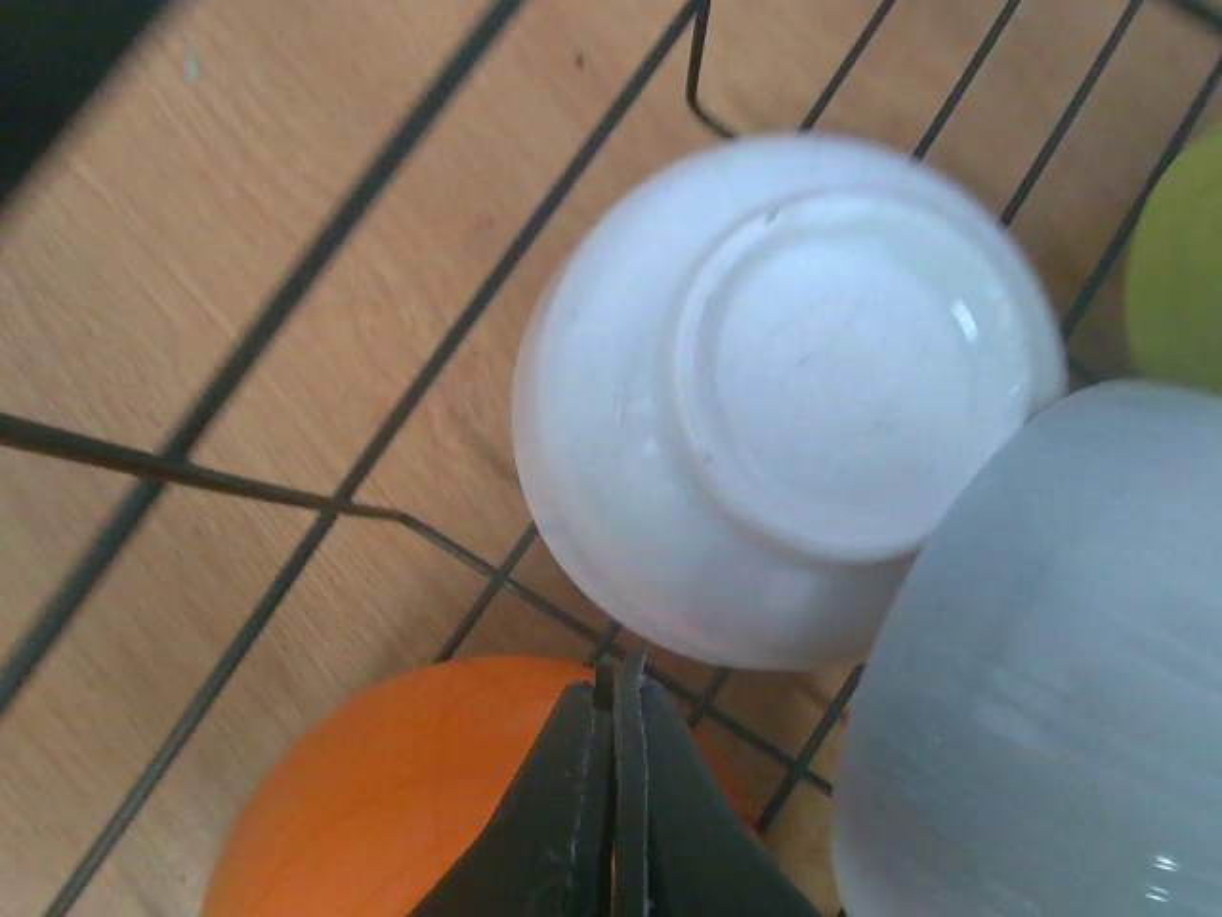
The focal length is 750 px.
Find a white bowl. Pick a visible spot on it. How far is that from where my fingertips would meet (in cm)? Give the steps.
Where the fingertips would meet: at (610, 719), depth ≈ 9.5 cm
White bowl: at (795, 339), depth ≈ 11.8 cm
Forward = object depth − fingertip depth = 11.8 − 9.5 = 2.3 cm
Right of the fingertips ≈ 2.9 cm
Down from the fingertips ≈ -5.2 cm
Straight-line distance = √(forward² + right² + down²) = √(2.3² + 2.9² + (-5.2)²) = 6.4 cm
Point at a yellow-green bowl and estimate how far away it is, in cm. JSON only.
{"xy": [1173, 285], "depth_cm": 17.2}
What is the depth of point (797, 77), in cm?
20.4
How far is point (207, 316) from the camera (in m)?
0.194
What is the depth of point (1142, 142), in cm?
19.8
